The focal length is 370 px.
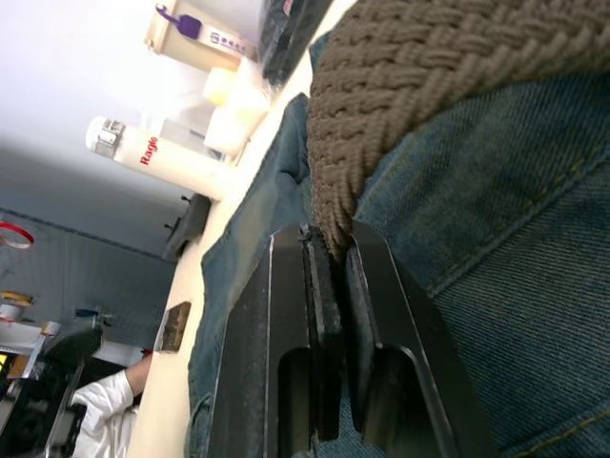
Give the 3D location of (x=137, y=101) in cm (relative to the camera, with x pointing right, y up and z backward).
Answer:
(-34.6, 25.3, -75.1)

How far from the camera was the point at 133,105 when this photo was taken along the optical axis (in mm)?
757

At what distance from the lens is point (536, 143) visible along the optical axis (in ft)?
0.331

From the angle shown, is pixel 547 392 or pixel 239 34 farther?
pixel 239 34

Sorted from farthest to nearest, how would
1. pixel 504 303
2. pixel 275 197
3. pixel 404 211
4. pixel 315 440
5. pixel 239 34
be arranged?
pixel 239 34
pixel 275 197
pixel 404 211
pixel 504 303
pixel 315 440

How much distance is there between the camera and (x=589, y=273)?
0.084 metres

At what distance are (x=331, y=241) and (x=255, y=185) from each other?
0.359 m

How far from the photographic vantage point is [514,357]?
0.091 meters

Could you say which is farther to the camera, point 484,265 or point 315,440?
point 484,265

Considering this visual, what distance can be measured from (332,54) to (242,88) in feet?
1.913

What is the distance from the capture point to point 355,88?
2.79 inches

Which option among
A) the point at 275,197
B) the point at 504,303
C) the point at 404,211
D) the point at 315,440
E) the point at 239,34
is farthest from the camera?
the point at 239,34

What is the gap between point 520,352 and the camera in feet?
0.297

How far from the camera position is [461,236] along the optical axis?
115 millimetres

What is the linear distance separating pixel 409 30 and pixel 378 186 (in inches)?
3.33

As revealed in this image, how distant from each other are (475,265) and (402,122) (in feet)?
0.202

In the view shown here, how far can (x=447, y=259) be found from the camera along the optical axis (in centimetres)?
11.8

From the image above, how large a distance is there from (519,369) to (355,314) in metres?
0.054

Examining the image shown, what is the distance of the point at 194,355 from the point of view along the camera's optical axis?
1.340 feet

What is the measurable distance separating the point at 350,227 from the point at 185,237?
75.9 cm

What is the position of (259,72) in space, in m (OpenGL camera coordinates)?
(-0.077, 0.246, -0.597)

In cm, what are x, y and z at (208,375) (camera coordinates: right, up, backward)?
(-9.6, -14.4, -35.8)

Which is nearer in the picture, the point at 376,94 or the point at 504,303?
the point at 376,94
